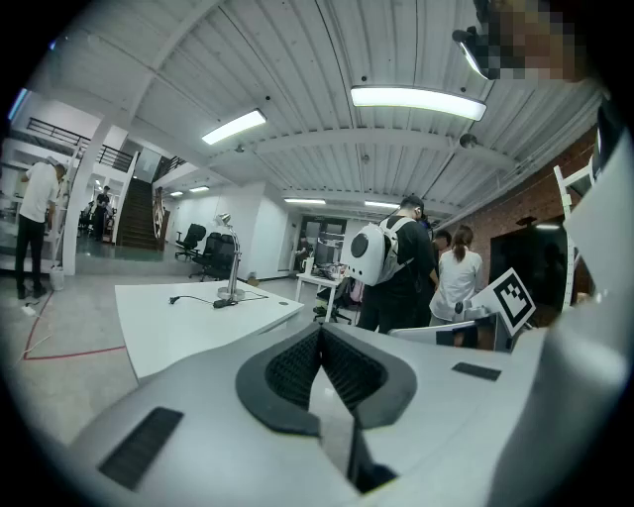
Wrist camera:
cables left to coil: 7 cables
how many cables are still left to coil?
7 cables

Say the depth of the surface at (217, 286). A rough figure will do. Say it as you would aloud.
Eighty-four centimetres.

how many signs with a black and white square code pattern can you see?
there's one sign with that pattern.

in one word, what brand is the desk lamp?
can't tell from the photo

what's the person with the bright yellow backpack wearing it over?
the backpack is white, over dark clothes

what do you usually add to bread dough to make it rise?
yeast

Would you say the white table at (188, 322) or the slim desk lamp at (234, 270) is farther from the camera?
The slim desk lamp.

